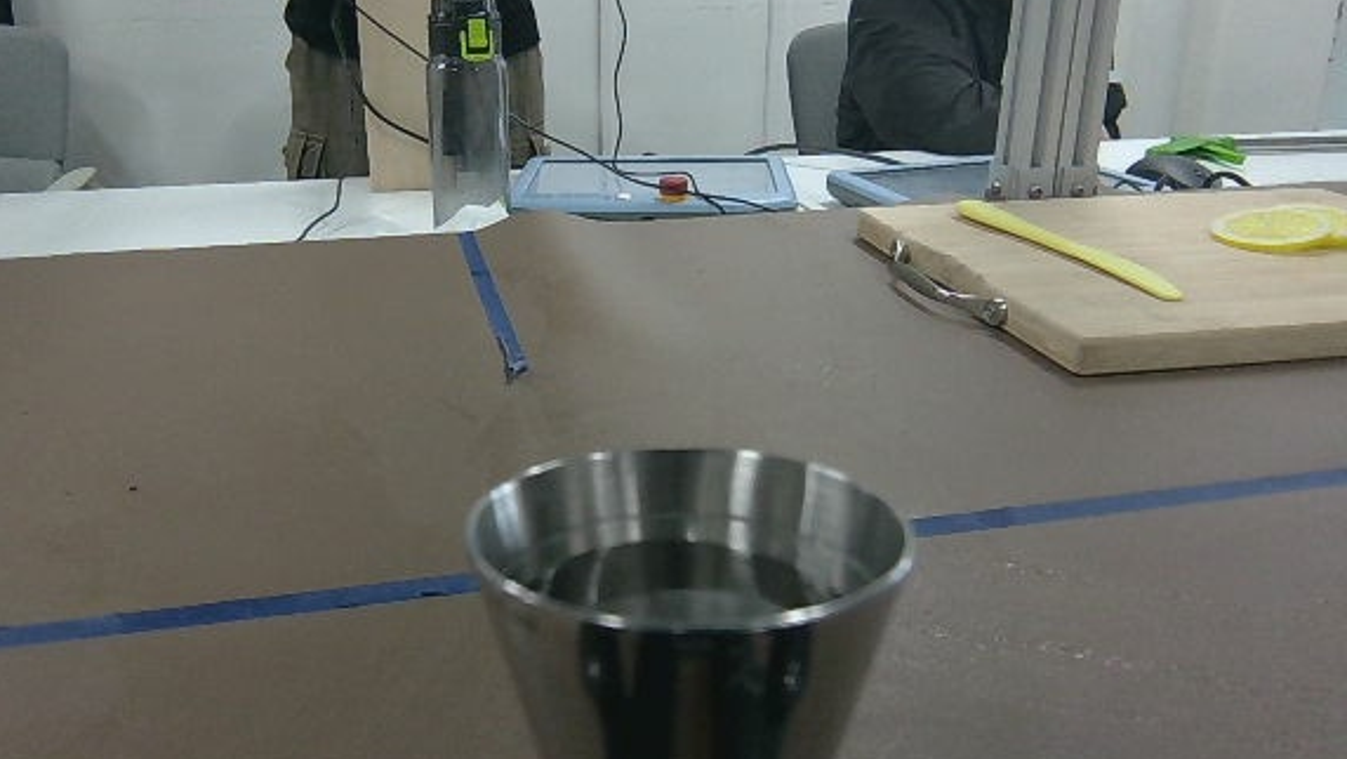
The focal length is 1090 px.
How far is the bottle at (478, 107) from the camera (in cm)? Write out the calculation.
True size ≈ 6.6 cm
Endpoints: (428, 109), (506, 106)
Size in pixels = √((506 - 428)² + (109 - 106)²) = 78 px
Distance from the camera = focal length · true size / size in pixels = 1090 · 6.6 / 78 = 92.2 cm
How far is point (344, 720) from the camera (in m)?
0.27
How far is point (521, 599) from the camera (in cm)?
16.6
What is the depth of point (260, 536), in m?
0.35
